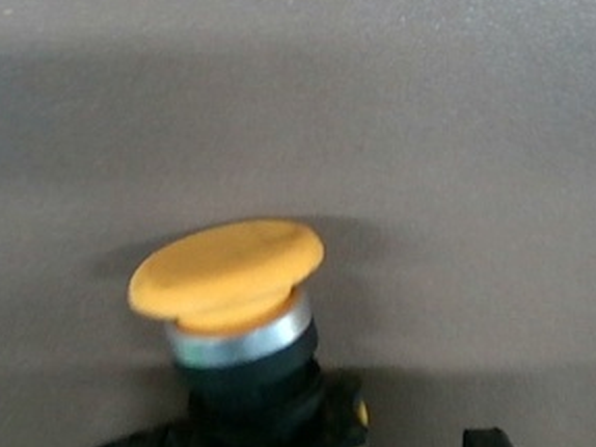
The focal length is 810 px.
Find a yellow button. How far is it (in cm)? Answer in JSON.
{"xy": [227, 277], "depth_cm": 15.2}
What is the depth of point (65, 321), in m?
0.183
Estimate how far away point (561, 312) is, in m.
0.177
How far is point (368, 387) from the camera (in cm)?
18.2
